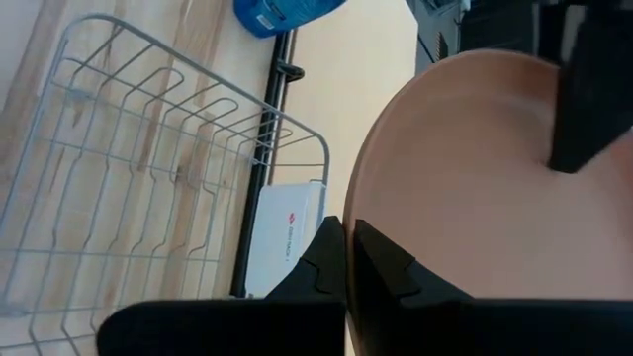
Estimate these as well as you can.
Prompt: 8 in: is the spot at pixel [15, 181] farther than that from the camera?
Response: Yes.

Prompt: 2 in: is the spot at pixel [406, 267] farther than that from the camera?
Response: Yes.

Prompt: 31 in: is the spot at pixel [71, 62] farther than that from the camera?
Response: No.

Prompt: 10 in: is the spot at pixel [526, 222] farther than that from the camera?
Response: No.

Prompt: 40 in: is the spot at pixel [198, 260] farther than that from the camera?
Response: No.

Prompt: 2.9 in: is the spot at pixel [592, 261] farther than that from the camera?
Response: Yes.

